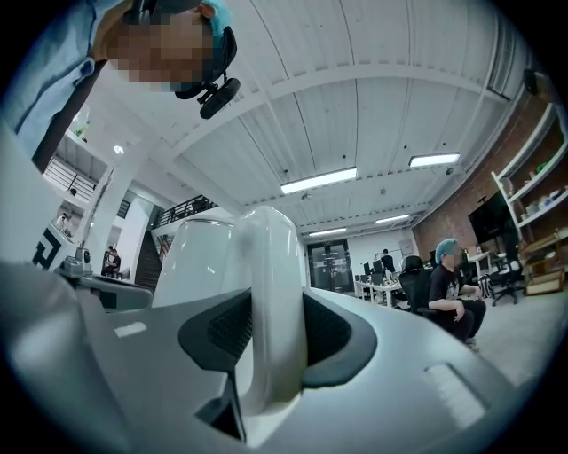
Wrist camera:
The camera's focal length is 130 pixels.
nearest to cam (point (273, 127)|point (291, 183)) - Point (273, 127).
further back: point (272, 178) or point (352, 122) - Point (272, 178).
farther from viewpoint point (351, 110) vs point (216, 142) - Point (216, 142).
